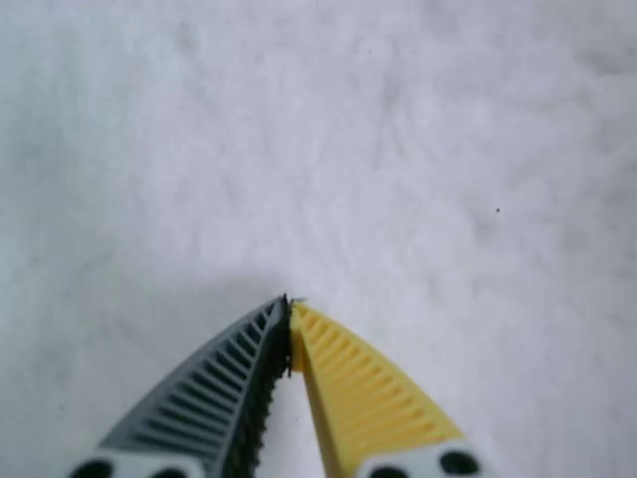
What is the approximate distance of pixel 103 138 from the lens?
153 millimetres

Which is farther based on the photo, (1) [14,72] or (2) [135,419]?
(1) [14,72]

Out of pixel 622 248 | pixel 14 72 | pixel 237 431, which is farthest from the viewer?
pixel 14 72

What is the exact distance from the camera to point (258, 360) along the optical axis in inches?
4.00

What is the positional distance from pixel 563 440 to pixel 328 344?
0.080 meters

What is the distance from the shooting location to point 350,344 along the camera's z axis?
0.108 m

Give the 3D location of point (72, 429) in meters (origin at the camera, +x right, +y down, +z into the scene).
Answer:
(-0.078, 0.060, 0.143)

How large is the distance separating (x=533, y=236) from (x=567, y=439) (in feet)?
0.198

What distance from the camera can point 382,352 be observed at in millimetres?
139

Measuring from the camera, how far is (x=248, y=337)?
10.8cm

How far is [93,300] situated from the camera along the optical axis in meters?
0.147

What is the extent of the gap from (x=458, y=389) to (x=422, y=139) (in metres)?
0.078

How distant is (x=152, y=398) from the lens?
0.292 feet

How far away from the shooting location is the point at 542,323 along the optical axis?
0.446 feet

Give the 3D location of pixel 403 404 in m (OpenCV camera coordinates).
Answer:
(0.017, 0.033, 0.089)

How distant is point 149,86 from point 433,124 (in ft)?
0.317

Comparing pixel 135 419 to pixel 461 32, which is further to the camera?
pixel 461 32

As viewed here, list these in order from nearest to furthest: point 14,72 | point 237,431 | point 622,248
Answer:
point 237,431, point 622,248, point 14,72

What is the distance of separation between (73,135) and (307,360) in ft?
0.373

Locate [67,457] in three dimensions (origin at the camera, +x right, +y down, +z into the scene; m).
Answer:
(-0.080, 0.069, 0.142)

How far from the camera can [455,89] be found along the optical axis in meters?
0.146
